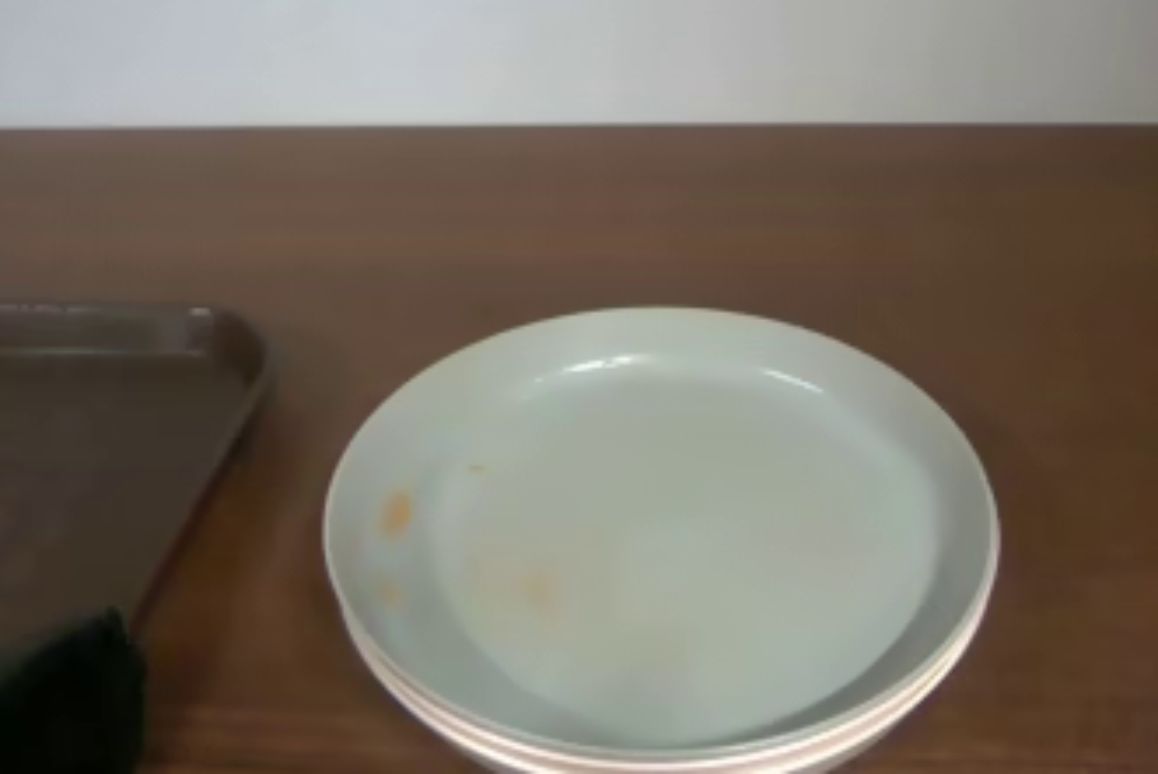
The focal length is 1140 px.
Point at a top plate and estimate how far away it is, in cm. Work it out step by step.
Pixel: (662, 523)
Opposite edges: (327, 535), (995, 535)
Span in pixels = 995 − 327 = 668 px
Real span ≈ 18.6 cm
Distance = focal length × real span / span in pixels = 1140 × 18.6 / 668 = 31.7 cm
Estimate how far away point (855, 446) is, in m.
0.367
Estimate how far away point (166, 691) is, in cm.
29.8
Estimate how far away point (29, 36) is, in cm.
60.9
